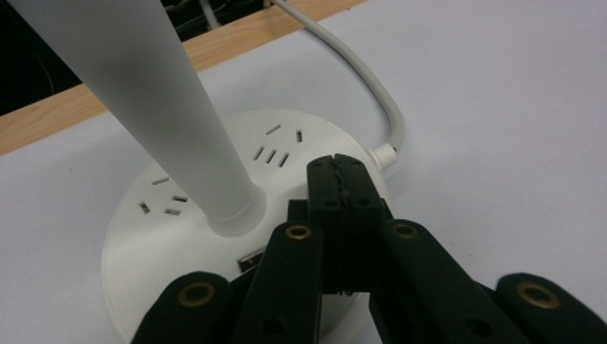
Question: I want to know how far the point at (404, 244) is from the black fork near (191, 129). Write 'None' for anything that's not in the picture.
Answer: None

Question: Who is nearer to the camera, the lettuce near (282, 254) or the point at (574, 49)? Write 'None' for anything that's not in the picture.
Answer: None

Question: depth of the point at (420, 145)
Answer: 6.5 inches

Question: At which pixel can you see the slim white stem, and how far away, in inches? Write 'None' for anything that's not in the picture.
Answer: (153, 108), 2.8 inches

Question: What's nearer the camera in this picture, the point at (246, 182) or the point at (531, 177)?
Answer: The point at (246, 182)

